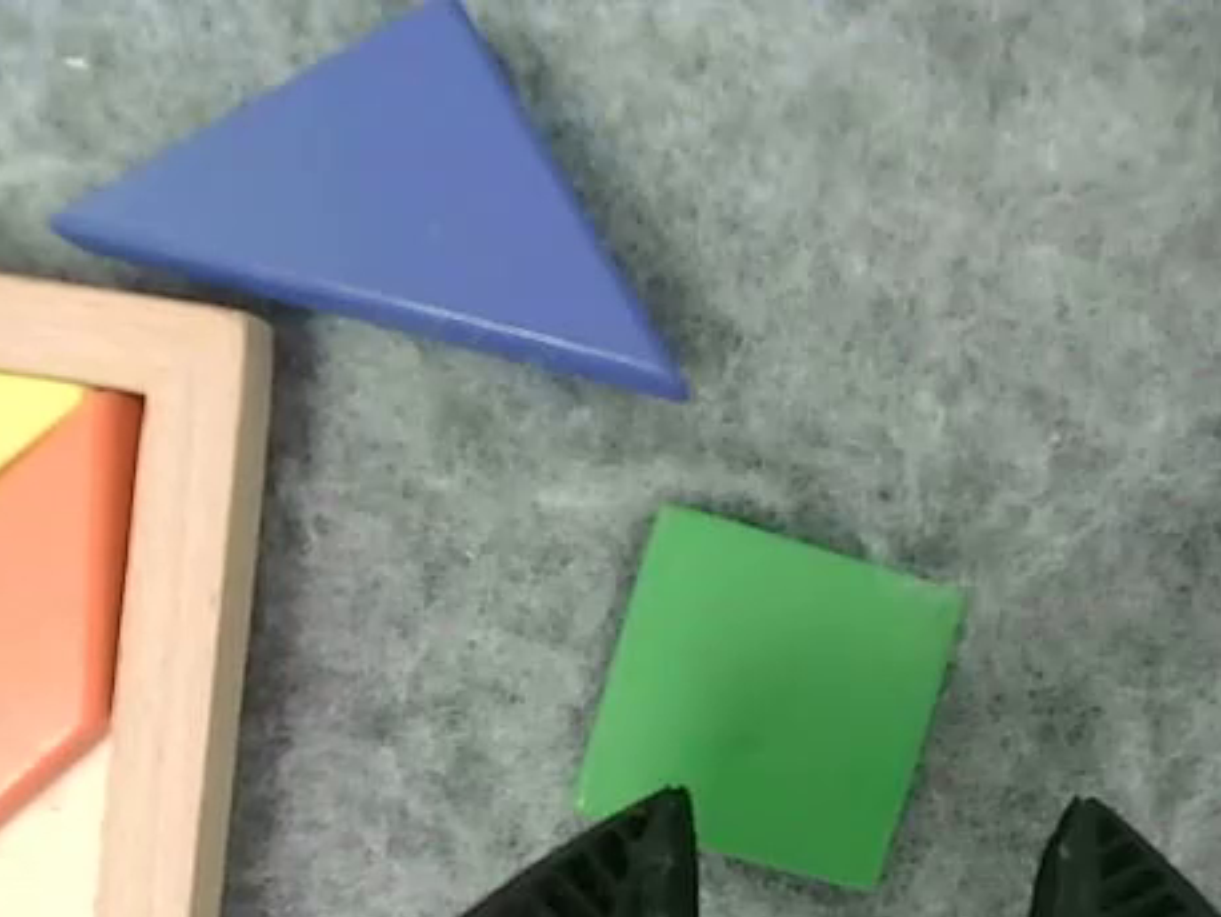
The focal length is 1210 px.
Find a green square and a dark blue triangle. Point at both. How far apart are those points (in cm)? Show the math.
Green square: pixel (771, 697), depth: about 13.9 cm
Dark blue triangle: pixel (393, 195), depth: about 13.2 cm
Difference across the image: about 6.9 cm
Depth difference = 13.9 - 13.2 = 0.7 cm
Distance = sqrt(difference across the image^2 + depth difference^2) = sqrt(6.9^2 + 0.7^2) = 6.9 cm
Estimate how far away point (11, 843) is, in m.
0.143
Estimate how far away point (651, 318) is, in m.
0.145
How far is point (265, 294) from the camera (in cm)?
13.5
